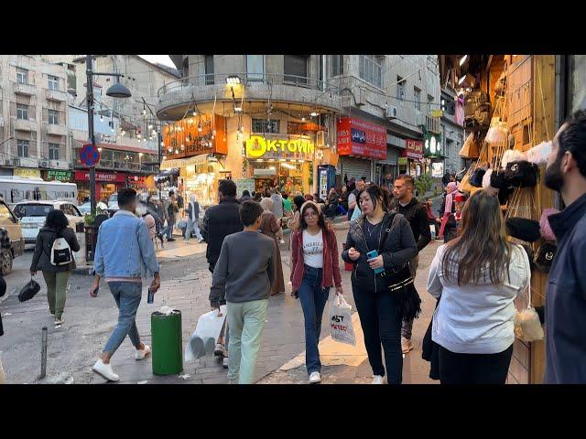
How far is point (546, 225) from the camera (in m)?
3.127
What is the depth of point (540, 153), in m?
3.219
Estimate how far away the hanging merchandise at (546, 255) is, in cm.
328.1
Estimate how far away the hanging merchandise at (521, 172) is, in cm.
340.8
